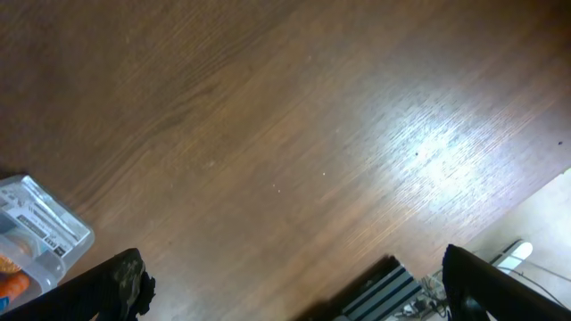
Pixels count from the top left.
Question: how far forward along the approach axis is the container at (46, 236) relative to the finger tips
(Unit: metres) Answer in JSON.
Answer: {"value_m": 0.158}

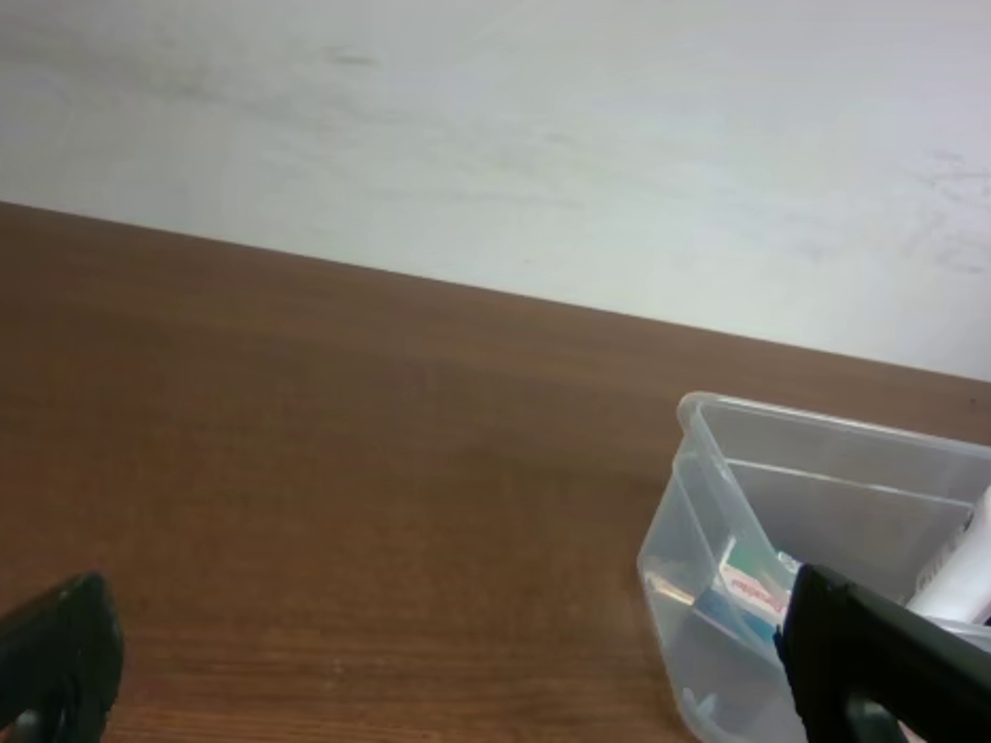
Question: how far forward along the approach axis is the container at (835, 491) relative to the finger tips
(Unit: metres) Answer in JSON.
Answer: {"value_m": 0.218}

